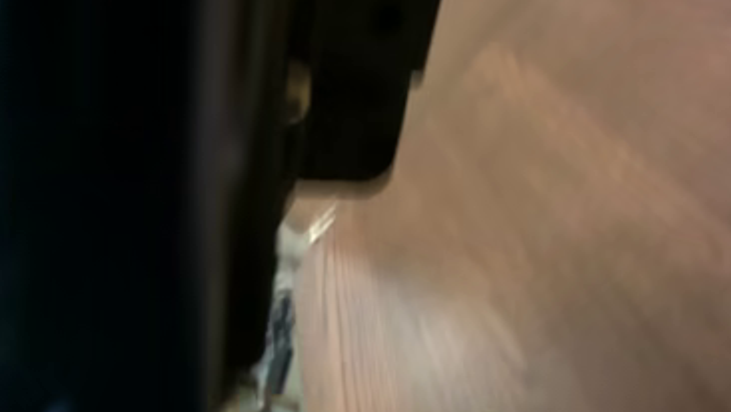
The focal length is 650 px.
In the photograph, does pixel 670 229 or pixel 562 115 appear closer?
pixel 670 229

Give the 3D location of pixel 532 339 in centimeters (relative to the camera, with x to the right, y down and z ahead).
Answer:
(12.5, 10.2, 52.2)

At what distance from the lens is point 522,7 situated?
836 millimetres

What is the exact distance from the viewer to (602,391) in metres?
0.451

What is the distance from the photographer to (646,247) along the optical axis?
19.26 inches

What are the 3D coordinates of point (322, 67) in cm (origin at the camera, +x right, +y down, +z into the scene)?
(-0.8, -2.5, 11.9)

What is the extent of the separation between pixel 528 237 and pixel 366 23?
495mm

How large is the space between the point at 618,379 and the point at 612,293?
67 millimetres

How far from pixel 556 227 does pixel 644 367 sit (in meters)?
0.159

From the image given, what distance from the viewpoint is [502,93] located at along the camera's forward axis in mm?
759

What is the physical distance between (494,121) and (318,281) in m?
0.307

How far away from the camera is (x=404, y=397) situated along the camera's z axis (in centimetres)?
60.2

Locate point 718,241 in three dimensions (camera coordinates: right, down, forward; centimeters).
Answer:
(22.1, 2.2, 44.9)

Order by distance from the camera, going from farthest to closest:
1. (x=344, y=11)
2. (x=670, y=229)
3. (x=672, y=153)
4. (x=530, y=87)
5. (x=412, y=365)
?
(x=530, y=87) → (x=412, y=365) → (x=672, y=153) → (x=670, y=229) → (x=344, y=11)

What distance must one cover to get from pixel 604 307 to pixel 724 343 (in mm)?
89

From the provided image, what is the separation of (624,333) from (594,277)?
0.185 ft

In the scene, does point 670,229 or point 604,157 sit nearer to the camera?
point 670,229

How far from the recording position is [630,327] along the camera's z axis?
46.3cm

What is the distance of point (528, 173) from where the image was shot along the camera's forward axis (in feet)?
2.101

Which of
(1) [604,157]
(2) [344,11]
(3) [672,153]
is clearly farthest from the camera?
(1) [604,157]

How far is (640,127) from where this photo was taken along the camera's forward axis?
559 millimetres

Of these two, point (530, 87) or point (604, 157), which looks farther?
point (530, 87)

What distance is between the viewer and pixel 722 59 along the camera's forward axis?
0.532m
